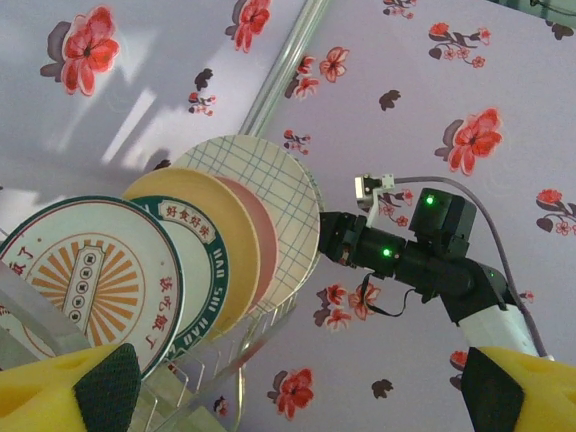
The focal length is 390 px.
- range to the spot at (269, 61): 78.5 cm.
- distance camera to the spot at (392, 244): 49.3 cm.
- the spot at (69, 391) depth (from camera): 6.9 cm.
